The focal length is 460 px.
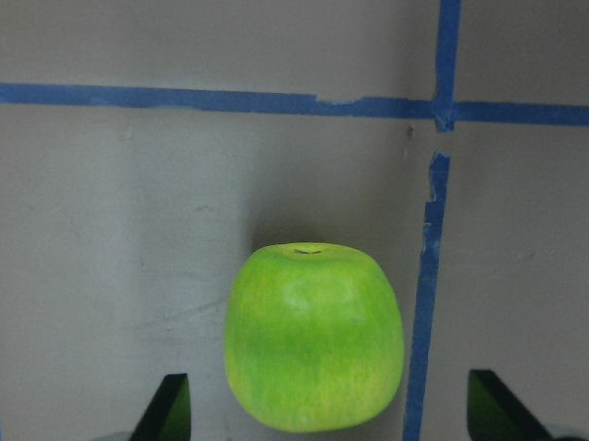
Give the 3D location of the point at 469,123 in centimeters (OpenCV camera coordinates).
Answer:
(8.4, -4.7, 22.0)

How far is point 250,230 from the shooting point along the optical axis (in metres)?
0.23

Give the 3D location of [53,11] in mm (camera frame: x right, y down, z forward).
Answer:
(-111, -97, 208)

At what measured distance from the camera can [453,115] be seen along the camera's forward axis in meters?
0.22

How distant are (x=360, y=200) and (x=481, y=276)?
0.07 m

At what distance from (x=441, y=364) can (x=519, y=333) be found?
0.04 meters

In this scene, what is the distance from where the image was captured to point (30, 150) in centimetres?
22.1

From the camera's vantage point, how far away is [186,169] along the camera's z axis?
22.4 cm

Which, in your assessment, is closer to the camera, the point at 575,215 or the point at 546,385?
the point at 575,215

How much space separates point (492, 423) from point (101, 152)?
7.82 inches

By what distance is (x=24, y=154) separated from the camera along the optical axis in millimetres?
222

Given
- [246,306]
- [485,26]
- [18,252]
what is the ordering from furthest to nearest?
1. [18,252]
2. [485,26]
3. [246,306]

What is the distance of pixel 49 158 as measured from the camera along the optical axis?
222 millimetres

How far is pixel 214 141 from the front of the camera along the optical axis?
221mm

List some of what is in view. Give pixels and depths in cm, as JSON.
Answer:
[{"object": "apple", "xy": [313, 339], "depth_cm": 17.6}]

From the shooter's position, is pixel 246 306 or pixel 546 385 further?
pixel 546 385

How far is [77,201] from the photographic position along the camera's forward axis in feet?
0.74

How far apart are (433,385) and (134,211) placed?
184 mm
